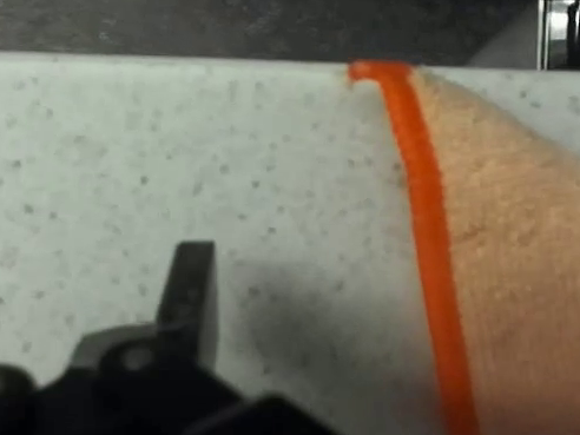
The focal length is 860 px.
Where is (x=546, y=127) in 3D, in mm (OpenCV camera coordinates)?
(52, -18, 176)

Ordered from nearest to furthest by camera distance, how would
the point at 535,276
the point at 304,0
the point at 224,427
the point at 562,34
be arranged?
the point at 224,427 < the point at 535,276 < the point at 562,34 < the point at 304,0

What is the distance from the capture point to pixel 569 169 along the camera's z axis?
0.170 meters

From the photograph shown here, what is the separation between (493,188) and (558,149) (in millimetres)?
16

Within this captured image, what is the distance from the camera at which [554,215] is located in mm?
169

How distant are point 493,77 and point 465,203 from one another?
28 mm

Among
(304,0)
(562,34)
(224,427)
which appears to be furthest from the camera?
(304,0)

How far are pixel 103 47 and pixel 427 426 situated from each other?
978mm

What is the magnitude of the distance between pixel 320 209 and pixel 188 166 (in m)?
0.029

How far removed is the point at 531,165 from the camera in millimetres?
169

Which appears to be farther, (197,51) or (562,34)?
(197,51)

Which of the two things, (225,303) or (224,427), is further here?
(225,303)

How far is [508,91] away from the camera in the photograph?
175 millimetres

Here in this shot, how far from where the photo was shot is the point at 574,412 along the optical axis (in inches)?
6.79

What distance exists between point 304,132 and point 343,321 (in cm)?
4.0

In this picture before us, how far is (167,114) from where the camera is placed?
7.09 inches

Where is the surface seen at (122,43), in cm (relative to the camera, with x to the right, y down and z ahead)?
(-21.4, -22.3, 108.5)

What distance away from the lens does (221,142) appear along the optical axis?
18.0 centimetres

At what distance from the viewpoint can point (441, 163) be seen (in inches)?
6.71

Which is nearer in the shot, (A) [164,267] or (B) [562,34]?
(A) [164,267]

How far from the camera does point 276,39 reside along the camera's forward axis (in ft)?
3.513

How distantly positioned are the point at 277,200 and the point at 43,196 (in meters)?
0.050

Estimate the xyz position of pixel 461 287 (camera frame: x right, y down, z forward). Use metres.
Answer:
(0.034, 0.014, 0.172)
